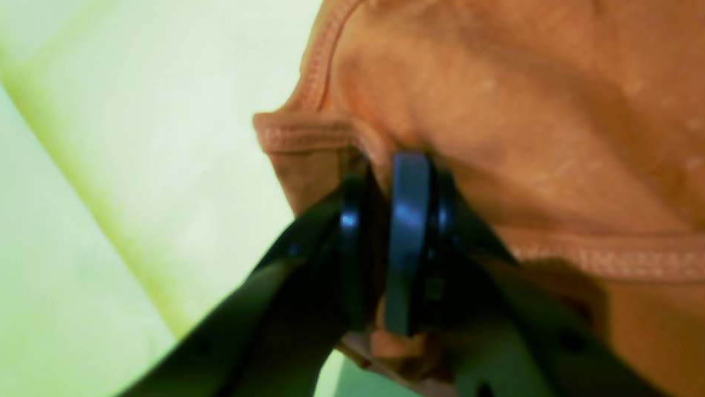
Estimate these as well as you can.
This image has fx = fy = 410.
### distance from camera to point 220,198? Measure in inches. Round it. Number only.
6

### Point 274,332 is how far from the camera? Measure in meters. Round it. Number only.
0.07

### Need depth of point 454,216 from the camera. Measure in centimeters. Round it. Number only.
9

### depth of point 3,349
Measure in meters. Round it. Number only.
0.16

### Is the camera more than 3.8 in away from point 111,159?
yes

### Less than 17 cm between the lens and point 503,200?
yes

